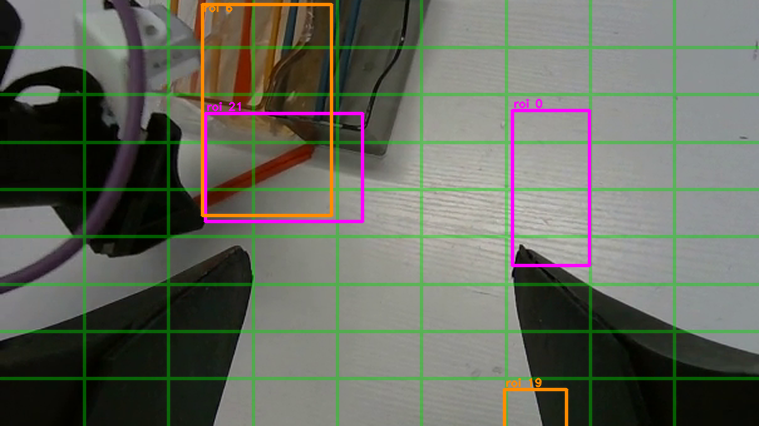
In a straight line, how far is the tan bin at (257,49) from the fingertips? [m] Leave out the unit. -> 0.330
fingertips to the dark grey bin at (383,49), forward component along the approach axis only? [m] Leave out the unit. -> 0.282
